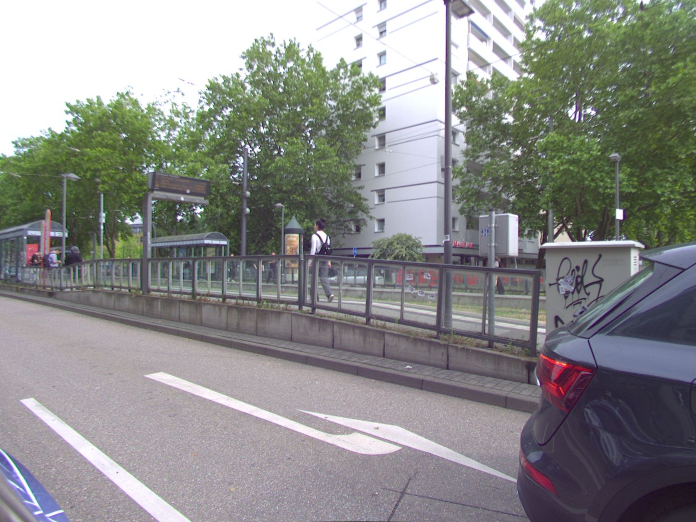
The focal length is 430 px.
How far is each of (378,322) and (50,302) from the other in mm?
15316

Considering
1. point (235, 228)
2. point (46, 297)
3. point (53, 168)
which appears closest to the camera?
point (46, 297)

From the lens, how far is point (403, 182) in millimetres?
41480

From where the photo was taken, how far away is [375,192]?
4396 centimetres

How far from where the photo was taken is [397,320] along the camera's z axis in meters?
5.93

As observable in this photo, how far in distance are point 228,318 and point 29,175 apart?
52136 mm

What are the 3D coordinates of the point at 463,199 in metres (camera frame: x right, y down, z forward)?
(9.15, -4.74, 34.12)

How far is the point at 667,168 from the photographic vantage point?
27.1 metres

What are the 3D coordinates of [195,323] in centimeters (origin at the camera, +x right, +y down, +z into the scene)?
(-330, 131, 951)

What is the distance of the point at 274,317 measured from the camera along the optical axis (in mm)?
7562

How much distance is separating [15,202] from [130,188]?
28286 mm

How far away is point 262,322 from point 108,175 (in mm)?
38194

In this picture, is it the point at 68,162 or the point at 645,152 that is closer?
the point at 645,152

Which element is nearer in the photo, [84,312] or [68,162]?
[84,312]

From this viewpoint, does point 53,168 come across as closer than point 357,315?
No

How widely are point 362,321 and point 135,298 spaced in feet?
25.6

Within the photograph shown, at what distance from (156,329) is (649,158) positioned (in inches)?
1104

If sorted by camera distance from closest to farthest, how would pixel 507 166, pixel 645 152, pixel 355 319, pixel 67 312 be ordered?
pixel 355 319 < pixel 67 312 < pixel 645 152 < pixel 507 166

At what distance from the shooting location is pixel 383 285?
20171mm

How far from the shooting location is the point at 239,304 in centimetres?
855

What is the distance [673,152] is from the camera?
78.7 feet

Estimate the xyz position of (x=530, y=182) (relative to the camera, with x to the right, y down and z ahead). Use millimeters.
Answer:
(15428, -6462, 36092)

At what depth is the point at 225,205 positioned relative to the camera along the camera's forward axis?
38457 millimetres
